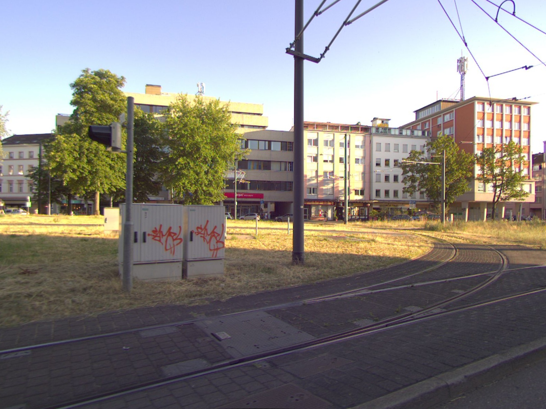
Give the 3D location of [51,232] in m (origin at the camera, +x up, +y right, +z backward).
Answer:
(-1.01, -8.18, -12.09)

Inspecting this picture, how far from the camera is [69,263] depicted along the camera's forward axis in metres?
6.60

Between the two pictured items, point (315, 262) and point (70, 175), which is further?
point (70, 175)

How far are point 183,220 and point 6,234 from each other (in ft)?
26.3

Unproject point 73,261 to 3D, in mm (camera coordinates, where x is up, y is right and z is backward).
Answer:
(-1153, -4168, -6869)

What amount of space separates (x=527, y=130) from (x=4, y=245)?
8319 cm

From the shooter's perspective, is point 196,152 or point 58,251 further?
point 196,152

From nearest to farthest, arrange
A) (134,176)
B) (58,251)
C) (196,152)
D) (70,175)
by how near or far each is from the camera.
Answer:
(58,251), (70,175), (196,152), (134,176)

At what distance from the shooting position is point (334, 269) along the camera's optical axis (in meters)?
8.04

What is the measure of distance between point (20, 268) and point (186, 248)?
2.98 meters

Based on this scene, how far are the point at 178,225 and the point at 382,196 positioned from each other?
6516 centimetres

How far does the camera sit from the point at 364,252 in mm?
10788

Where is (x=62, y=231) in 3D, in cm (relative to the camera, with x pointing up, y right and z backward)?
(-100, -804, -1256)

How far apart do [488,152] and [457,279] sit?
62624 mm

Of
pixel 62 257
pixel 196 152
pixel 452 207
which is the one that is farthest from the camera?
pixel 452 207

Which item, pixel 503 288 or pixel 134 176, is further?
pixel 134 176

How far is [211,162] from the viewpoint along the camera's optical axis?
4356cm

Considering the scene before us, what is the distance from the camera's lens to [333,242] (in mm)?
13079

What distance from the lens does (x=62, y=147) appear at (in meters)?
33.0

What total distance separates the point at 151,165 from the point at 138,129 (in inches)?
199

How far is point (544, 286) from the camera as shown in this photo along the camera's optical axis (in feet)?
22.7

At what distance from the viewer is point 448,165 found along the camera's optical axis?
60863 millimetres

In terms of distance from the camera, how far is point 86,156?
115 ft
